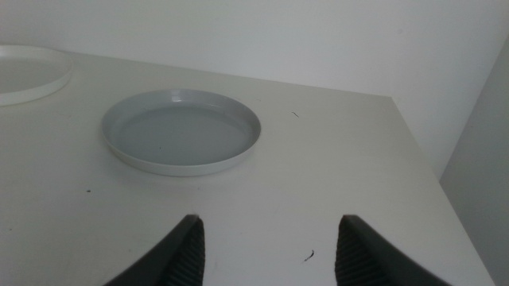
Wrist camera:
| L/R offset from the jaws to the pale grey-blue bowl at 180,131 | Left: 99 mm. |
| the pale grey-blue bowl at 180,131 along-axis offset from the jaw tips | 322 mm. |
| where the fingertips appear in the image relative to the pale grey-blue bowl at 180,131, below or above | Below. |
